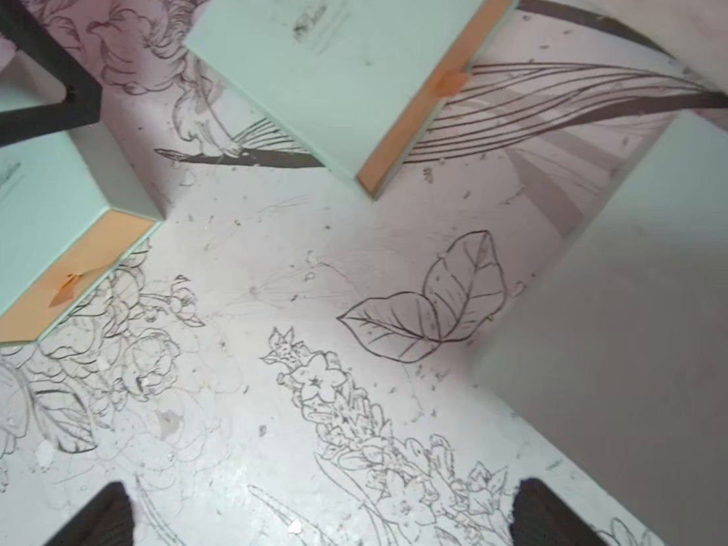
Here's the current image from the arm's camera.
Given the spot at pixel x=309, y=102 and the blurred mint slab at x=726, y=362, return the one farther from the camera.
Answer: The spot at pixel x=309, y=102.
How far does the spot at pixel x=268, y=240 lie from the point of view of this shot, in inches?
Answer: 7.5 in.
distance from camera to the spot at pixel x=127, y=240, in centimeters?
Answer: 19.6 cm.
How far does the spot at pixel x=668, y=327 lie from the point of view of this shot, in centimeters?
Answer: 12.8 cm.
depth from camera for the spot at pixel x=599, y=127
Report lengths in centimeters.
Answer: 17.0 cm.
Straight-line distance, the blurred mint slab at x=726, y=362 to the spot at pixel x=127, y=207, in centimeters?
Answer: 20.6 cm.
